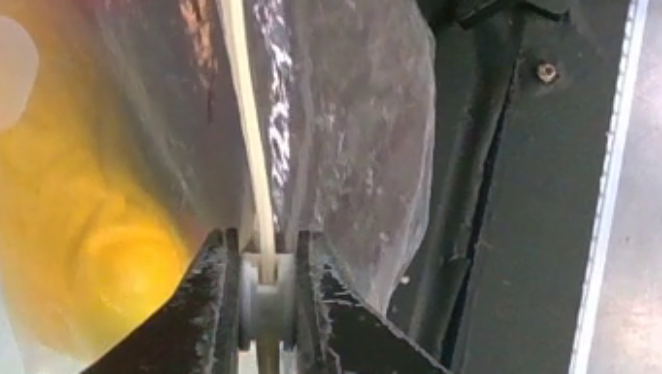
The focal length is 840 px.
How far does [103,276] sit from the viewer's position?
0.536 feet

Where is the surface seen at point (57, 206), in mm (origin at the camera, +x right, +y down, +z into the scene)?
(-56, 4, 169)

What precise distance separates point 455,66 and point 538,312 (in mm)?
121

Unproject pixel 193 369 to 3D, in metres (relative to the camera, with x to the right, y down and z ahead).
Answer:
(-0.014, 0.019, 0.086)

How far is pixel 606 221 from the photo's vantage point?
1.357 ft

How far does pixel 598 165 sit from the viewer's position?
0.418m

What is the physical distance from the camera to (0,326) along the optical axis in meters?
0.314

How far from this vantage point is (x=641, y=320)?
409mm

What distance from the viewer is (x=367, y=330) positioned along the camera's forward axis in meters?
0.099

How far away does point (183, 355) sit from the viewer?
0.090 metres

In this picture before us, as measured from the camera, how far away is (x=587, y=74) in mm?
426

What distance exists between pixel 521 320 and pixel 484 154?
0.256 ft

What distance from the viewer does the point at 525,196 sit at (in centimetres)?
39.9

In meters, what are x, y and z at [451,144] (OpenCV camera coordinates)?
(0.055, -0.020, 0.393)

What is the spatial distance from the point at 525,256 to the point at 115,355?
32.4 cm
